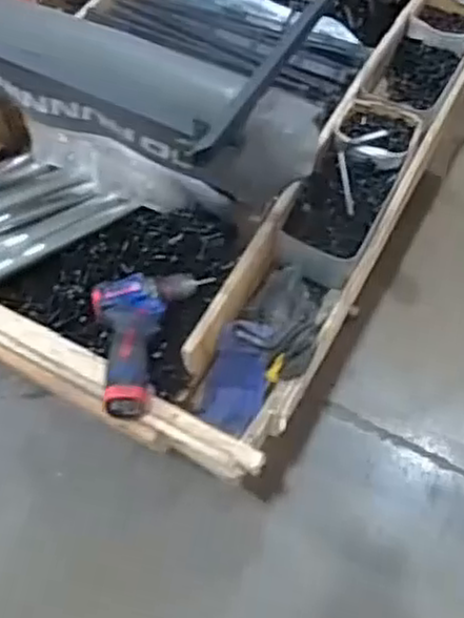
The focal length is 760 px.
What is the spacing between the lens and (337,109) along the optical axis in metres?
1.176

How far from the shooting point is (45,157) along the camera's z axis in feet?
3.984

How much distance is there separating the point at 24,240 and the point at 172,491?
0.631 metres

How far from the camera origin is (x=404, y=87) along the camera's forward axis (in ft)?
4.178

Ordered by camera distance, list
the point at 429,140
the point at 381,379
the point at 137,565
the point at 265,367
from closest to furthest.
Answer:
1. the point at 265,367
2. the point at 429,140
3. the point at 137,565
4. the point at 381,379

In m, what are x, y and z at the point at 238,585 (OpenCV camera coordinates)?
(0.010, 0.483, 1.439)

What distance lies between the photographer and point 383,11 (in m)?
1.421

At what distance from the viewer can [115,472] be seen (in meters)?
1.550

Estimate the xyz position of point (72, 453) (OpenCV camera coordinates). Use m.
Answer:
(-0.322, 0.281, 1.576)

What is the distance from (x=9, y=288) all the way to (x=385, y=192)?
566 millimetres

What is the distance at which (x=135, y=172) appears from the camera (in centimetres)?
116.2

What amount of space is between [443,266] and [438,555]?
0.611m

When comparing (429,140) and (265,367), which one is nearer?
(265,367)

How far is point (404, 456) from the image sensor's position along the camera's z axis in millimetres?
1583

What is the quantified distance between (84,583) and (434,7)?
123.7 cm

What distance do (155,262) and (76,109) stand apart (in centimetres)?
25.2

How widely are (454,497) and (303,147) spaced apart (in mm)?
924

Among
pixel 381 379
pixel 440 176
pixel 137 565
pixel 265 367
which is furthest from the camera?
pixel 440 176

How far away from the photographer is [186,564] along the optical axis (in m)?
1.471

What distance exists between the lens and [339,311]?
105.5cm

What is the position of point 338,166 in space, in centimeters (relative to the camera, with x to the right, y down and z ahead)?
(15.9, -21.7, 111.8)

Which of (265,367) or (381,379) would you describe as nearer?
(265,367)

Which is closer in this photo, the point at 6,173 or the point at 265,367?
the point at 265,367
